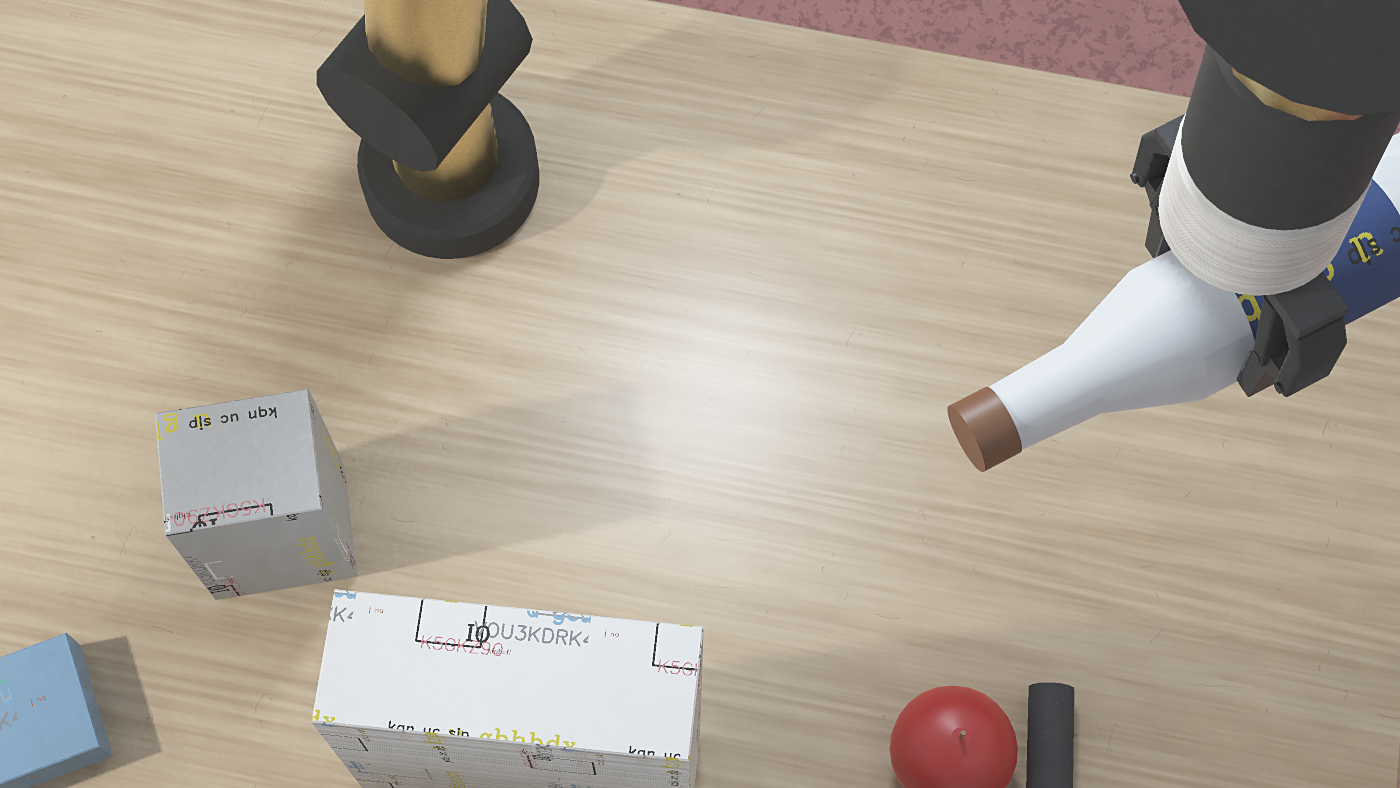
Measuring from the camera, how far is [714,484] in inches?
46.21

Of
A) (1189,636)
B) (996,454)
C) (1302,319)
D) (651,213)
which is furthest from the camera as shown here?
(651,213)

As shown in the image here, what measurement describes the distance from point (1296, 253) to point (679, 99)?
0.61 m

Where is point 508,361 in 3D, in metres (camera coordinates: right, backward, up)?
(-0.112, -1.201, 0.019)

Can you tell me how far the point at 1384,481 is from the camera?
3.863ft

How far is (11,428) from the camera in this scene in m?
1.18

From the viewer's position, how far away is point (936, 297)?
1218mm

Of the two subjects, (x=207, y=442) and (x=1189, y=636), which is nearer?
(x=207, y=442)

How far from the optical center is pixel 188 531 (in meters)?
1.04

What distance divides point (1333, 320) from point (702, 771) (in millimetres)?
491

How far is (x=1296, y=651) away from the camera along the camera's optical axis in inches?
44.90

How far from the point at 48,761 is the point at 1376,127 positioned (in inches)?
30.15

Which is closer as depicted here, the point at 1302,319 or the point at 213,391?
the point at 1302,319

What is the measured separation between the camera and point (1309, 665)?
1138mm

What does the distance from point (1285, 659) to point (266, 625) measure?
566 mm

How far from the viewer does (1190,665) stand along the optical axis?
3.730 ft

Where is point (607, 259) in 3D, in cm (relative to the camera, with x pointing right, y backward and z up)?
(-5.5, -122.5, 8.0)
